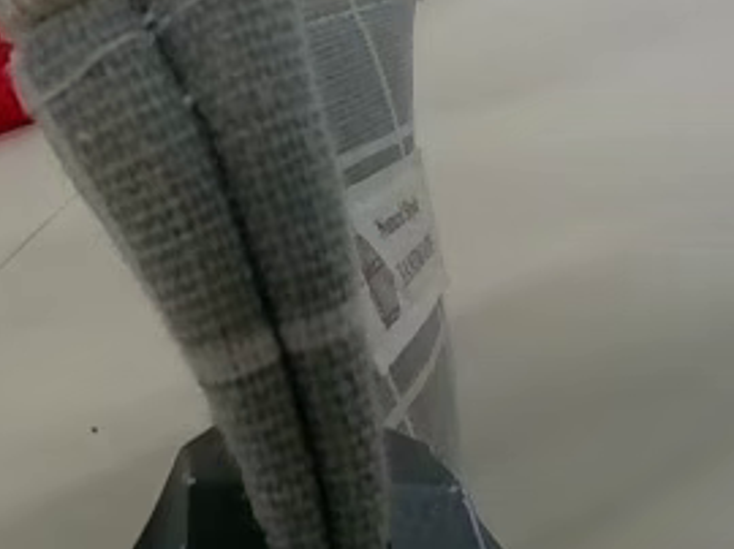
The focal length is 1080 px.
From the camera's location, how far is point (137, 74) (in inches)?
2.40

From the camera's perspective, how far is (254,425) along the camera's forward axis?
6.2cm

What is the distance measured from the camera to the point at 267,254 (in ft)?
0.21

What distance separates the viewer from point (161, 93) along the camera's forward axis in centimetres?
6.1

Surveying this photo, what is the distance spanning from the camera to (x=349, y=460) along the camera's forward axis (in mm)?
63

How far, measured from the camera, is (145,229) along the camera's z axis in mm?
62

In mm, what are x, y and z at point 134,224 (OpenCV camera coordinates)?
(-14, -3, 62)

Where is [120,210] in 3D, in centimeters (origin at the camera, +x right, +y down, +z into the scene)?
(-1.4, -0.4, 6.2)

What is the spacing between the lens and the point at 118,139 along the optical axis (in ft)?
0.20

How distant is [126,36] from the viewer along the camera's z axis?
0.06 meters

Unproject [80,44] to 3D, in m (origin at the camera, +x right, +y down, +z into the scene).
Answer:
(-0.016, -0.013, 0.060)

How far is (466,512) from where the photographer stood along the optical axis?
0.07m
